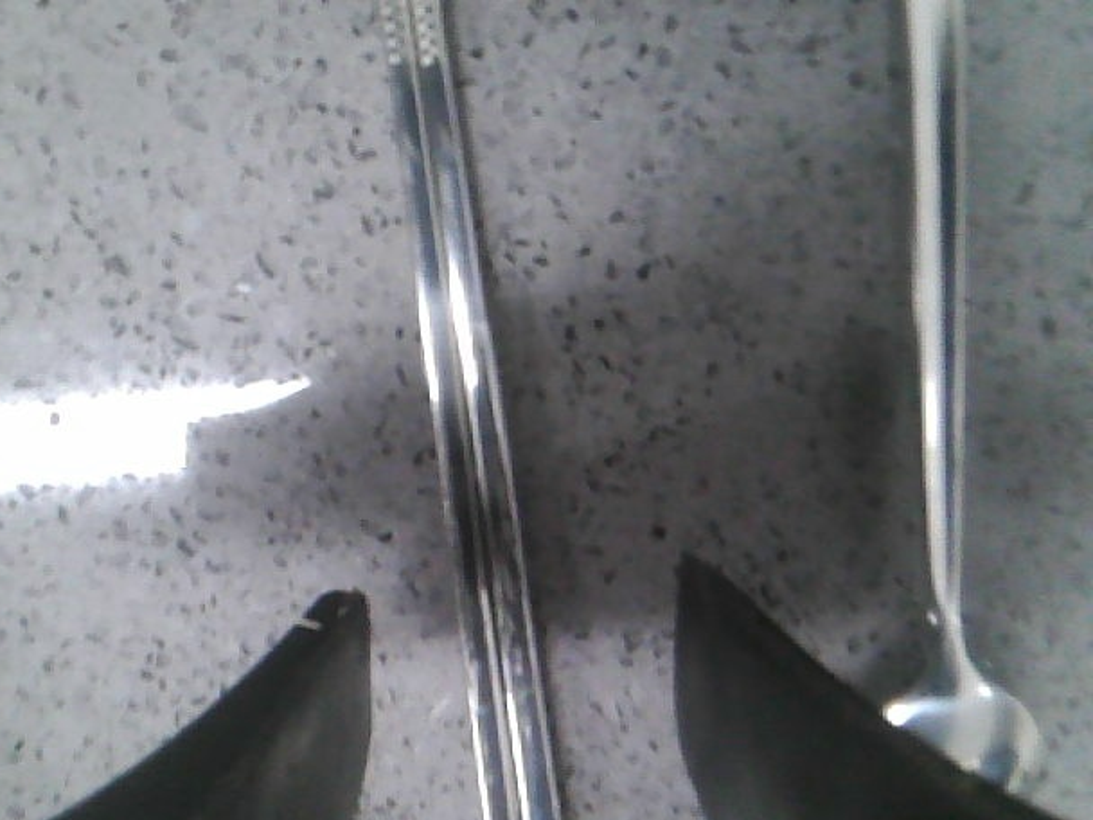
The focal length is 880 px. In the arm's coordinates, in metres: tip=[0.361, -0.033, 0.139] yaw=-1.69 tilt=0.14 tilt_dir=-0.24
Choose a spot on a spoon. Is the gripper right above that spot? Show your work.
Spoon: pixel (959, 711)
Where the gripper would land: (529, 575)
Gap right in the image ≈ 0.073 m
Gap up in the image ≈ -0.028 m
Image right, in the arm's axes = (cos(yaw), sin(yaw)) = (cos(-1.69), sin(-1.69)) = (-0.119, -0.993)
Image up, in the arm's axes = (-sin(yaw), cos(yaw)) = (0.993, -0.119)
Move = gap right × image right + gap up × image up = 0.073 × (-0.119, -0.993) + (-0.028) × (0.993, -0.119) = (-0.036, -0.069) m
Target = tip + move = (0.361, -0.033) + (-0.036, -0.069) = (0.325, -0.102) m
Length of the move = √((-0.036)² + (-0.069)²) = 0.078 m
Lined up (within 0.02 m)? 0.078 ≥ 0.02, so no
